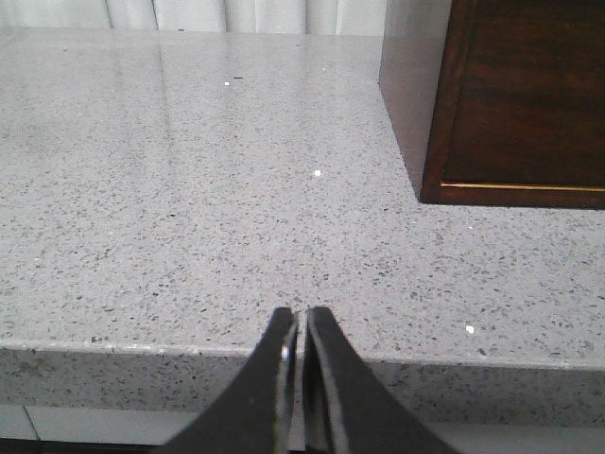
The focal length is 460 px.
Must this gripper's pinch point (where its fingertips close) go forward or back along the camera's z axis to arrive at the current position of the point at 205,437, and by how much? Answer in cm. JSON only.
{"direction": "back", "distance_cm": 5.4}

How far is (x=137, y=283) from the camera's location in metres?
0.226

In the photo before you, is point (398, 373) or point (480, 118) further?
point (480, 118)

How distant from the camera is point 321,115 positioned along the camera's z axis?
0.420 metres

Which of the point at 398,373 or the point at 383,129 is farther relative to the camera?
the point at 383,129

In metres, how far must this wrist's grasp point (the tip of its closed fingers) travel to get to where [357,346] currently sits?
0.082

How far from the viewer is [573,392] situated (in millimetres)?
188

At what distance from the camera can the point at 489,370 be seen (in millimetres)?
185

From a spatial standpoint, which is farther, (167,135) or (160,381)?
(167,135)

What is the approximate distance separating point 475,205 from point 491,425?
127mm

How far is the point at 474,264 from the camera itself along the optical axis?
23.6 cm

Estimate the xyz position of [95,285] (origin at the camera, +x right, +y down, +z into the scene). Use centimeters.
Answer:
(-9.9, 3.7, 22.5)

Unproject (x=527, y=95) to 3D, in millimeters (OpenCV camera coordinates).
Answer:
(119, -60, 249)

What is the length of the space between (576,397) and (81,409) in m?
0.212

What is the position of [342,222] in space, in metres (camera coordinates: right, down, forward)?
(0.023, 0.008, 0.269)

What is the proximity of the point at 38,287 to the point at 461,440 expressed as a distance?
0.207 meters

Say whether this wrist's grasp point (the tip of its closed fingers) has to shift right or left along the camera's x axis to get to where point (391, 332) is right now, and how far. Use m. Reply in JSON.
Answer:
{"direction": "right", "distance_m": 0.038}

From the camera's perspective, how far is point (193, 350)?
0.192m

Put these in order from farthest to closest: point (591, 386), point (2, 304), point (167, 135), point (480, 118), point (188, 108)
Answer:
point (188, 108)
point (167, 135)
point (480, 118)
point (2, 304)
point (591, 386)

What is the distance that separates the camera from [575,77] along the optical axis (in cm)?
24.3

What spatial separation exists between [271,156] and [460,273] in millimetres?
170

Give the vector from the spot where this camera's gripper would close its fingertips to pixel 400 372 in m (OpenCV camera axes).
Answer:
(0.040, 0.033, 0.072)

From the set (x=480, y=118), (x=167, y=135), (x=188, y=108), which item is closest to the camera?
(x=480, y=118)

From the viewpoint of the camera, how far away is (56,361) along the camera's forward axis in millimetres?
198

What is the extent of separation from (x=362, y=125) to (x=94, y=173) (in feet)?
0.704

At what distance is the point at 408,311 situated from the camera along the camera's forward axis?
0.208 m

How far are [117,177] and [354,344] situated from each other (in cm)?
20.8
